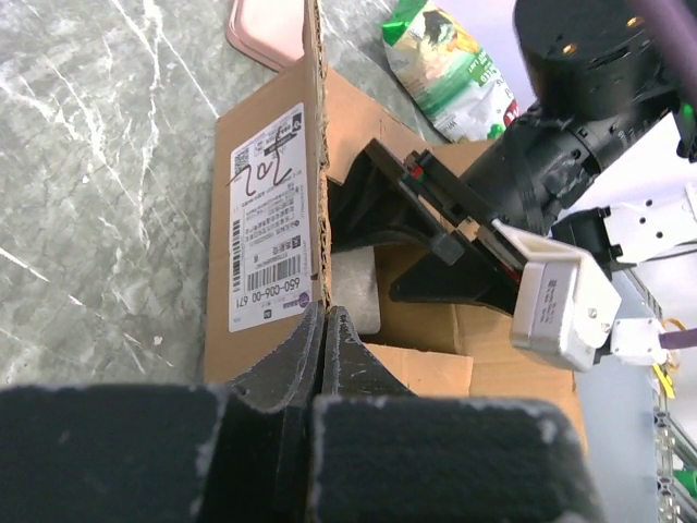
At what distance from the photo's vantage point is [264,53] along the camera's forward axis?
1.344ft

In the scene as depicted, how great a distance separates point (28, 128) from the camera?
28.0 cm

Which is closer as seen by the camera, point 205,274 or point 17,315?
point 17,315

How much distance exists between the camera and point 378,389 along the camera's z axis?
0.255ft

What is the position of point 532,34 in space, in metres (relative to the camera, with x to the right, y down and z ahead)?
(0.085, -0.106, 0.194)

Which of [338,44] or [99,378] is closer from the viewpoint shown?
[99,378]

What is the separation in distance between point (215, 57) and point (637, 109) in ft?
1.119

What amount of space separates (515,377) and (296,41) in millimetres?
371

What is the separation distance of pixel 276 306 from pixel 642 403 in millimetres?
830

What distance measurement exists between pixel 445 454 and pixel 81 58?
1.272 ft

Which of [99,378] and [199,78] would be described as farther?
[199,78]

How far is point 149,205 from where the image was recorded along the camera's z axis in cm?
31.6

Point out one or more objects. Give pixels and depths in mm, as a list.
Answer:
- green bag (448, 65): 506 mm

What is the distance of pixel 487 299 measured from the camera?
284mm

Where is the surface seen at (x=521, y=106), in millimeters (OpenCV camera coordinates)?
(296, -269, 720)

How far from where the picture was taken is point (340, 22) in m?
0.523

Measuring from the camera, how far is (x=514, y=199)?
0.226m

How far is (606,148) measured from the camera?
0.226 m
